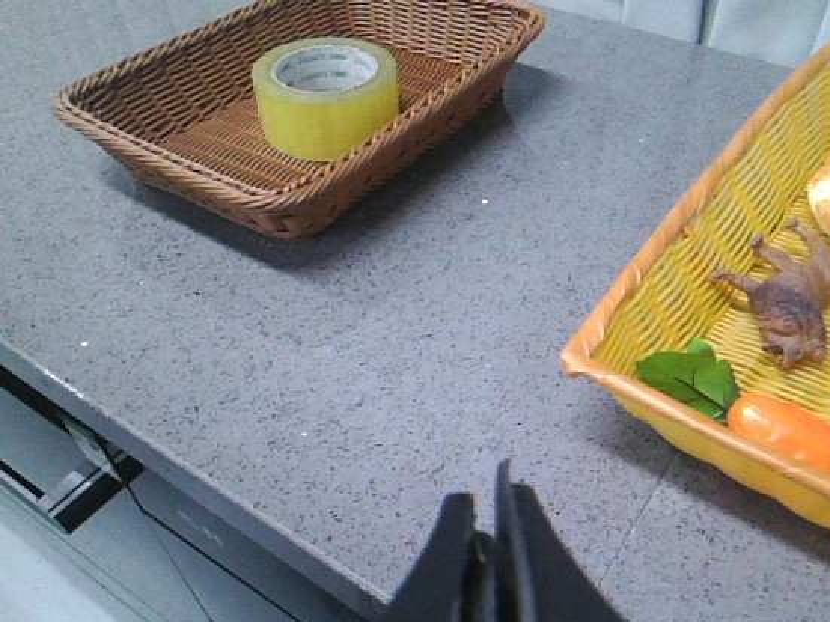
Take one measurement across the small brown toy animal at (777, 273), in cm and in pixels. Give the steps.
Real size ≈ 7.2 cm
Edges: (752, 238), (826, 339)
Size in pixels = √((826 - 752)² + (339 - 238)²) = 125 px
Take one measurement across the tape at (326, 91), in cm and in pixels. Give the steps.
Real size ≈ 10.6 cm
Edges: (257, 104), (397, 91)
Size in pixels = √((397 - 257)² + (104 - 91)²) = 141 px
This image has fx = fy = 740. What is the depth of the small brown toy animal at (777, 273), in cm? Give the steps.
Distance from the camera = focal length × real size / size in pixels = 740 × 7.2 / 125 = 42.6 cm
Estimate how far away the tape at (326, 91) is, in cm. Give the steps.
Distance from the camera = focal length × real size / size in pixels = 740 × 10.6 / 141 = 55.6 cm
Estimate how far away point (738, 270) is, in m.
0.474
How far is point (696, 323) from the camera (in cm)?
44.1
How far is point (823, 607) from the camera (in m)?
0.339
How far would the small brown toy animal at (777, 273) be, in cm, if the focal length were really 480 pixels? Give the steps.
Distance from the camera = focal length × real size / size in pixels = 480 × 7.2 / 125 = 27.6 cm
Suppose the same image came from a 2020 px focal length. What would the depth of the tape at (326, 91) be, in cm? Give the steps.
Distance from the camera = focal length × real size / size in pixels = 2020 × 10.6 / 141 = 151.9 cm
